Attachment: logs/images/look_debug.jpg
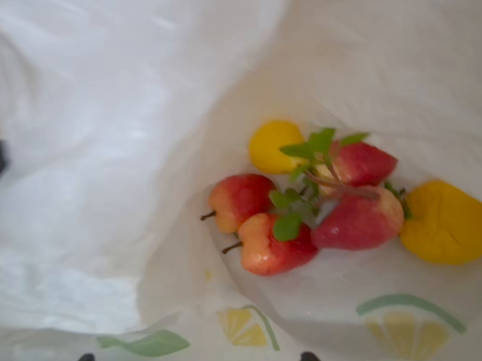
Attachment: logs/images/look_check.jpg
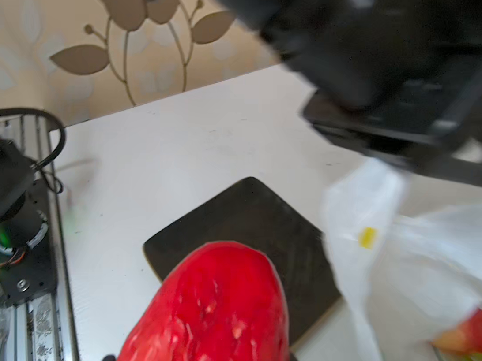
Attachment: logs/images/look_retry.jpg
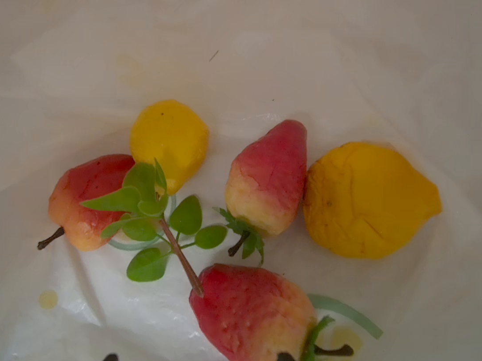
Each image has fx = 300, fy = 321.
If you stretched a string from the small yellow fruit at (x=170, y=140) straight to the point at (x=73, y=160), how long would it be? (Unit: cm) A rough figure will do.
9 centimetres.
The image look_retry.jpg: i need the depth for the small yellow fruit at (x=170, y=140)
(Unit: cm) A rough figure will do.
20 centimetres.
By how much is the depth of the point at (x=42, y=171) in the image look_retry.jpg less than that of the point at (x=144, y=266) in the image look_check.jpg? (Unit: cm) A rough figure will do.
15 centimetres.
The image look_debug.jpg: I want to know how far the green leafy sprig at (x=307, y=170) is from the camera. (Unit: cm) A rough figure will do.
29 centimetres.
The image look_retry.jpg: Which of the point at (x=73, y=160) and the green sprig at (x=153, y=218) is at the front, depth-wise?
The green sprig at (x=153, y=218).
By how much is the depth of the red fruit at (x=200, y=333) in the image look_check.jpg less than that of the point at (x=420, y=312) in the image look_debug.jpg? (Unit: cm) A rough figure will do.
18 centimetres.
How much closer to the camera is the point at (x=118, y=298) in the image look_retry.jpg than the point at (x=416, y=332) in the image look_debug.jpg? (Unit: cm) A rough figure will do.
6 centimetres.
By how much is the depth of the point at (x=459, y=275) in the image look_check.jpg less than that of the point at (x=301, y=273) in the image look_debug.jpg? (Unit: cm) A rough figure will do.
11 centimetres.
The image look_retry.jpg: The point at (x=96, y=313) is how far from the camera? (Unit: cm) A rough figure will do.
19 centimetres.
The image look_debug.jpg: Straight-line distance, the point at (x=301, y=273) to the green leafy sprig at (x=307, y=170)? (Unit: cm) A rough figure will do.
9 centimetres.
